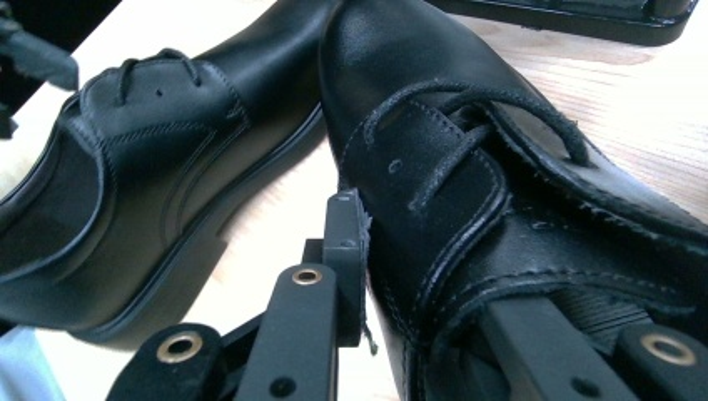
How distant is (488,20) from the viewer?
0.239m

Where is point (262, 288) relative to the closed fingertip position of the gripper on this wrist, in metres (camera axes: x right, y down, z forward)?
(-0.062, 0.046, 0.102)

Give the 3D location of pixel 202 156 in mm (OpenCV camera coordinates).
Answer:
(-78, -23, 188)

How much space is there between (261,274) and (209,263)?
3.6 centimetres

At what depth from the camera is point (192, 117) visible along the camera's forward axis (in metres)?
0.181

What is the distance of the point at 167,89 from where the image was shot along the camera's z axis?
178 mm

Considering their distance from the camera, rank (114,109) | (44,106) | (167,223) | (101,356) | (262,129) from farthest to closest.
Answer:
(44,106)
(101,356)
(262,129)
(167,223)
(114,109)

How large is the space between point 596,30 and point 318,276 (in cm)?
22.5

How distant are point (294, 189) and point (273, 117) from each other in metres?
0.049

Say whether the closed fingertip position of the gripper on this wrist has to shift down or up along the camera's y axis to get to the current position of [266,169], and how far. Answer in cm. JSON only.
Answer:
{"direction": "up", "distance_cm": 2.6}

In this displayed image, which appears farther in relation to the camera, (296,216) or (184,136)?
(296,216)

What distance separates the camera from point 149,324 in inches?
8.12

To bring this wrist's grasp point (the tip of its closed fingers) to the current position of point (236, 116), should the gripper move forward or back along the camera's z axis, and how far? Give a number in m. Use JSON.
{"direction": "forward", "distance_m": 0.082}

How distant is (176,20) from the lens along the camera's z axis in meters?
0.391

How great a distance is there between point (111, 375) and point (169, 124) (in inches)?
6.65

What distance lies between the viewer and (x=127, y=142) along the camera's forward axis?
0.164 m

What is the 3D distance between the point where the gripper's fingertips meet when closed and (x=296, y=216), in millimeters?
124

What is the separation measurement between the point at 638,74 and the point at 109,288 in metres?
0.295

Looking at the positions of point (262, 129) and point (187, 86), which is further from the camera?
point (262, 129)

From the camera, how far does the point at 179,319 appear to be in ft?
0.727

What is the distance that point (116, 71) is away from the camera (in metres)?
0.175

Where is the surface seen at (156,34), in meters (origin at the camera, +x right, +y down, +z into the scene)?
(-0.215, -0.181, 0.393)

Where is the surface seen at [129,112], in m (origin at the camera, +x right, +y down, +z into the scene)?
(-0.104, -0.040, 0.167)

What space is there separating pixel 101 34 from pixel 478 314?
21.73 inches

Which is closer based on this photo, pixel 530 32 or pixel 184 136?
pixel 184 136

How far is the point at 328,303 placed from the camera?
0.064m

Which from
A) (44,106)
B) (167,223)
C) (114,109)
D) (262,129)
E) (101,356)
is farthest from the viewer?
(44,106)
